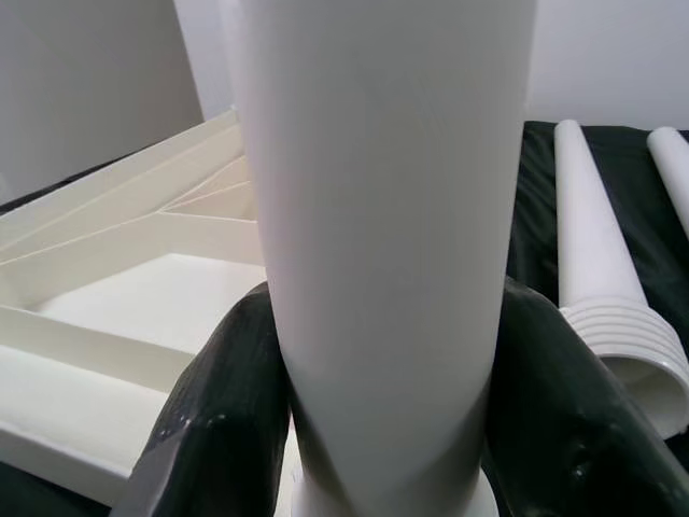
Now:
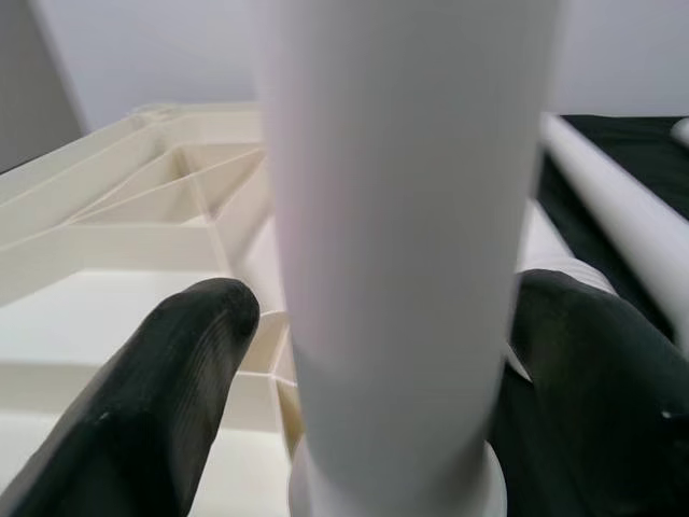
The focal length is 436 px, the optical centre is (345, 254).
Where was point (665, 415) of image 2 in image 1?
on the gripper
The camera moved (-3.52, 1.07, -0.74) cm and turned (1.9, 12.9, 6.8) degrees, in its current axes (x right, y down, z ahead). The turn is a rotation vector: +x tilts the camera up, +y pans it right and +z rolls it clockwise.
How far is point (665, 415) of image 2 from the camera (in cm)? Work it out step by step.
Same point in image 1: it moves with the camera, so can't triangulate
Depth ≈ 5.6 cm
